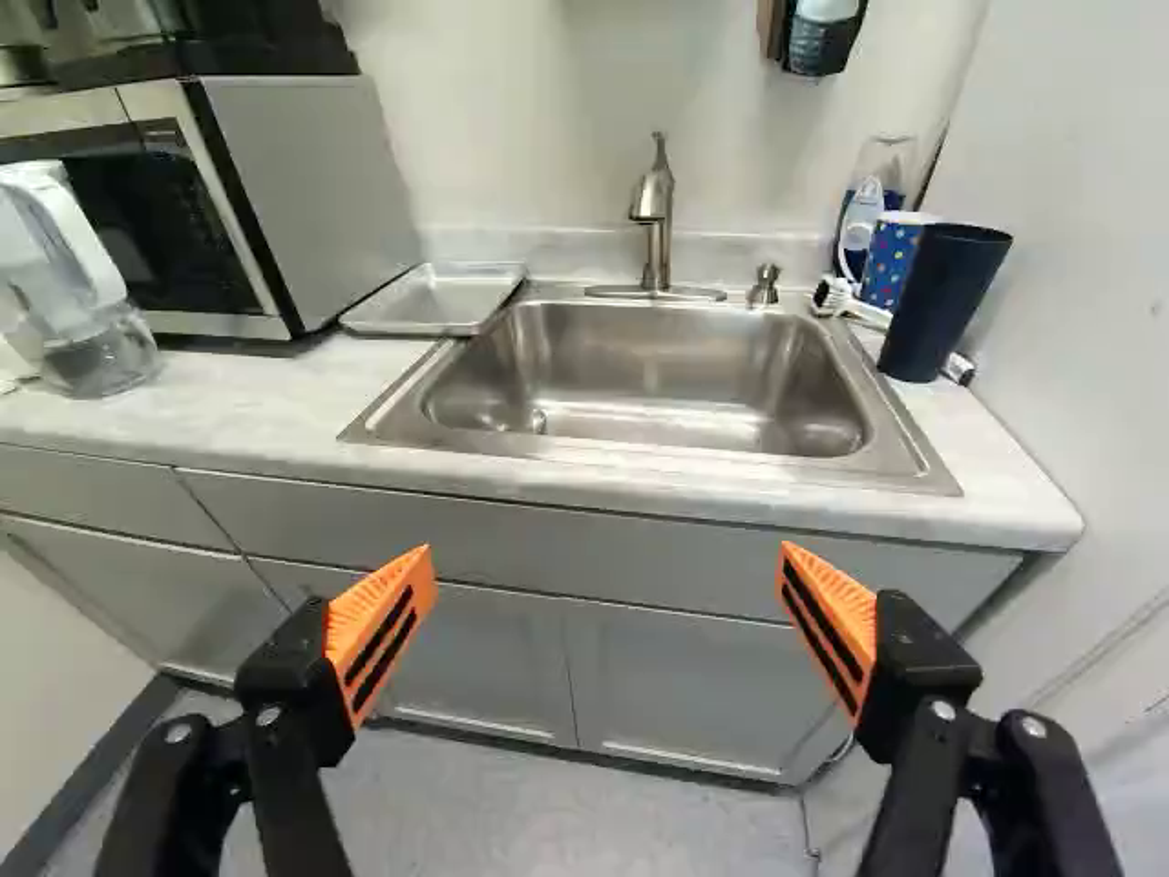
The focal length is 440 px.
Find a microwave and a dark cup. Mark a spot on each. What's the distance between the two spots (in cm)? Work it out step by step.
Microwave: at (245, 201), depth ≈ 50.6 cm
Dark cup: at (959, 256), depth ≈ 44.5 cm
Difference in the image plane ≈ 80.1 cm
Depth difference = 50.6 − 44.5 = 6.1 cm
Distance = √(difference in the image plane² + depth difference²) = √(80.1² + 6.1²) = 80.3 cm
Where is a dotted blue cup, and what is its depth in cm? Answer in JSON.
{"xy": [895, 245], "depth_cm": 63.3}
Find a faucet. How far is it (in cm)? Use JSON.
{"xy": [651, 209], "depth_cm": 52.9}
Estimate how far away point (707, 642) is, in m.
0.578
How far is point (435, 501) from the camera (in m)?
0.463
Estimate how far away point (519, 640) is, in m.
0.662
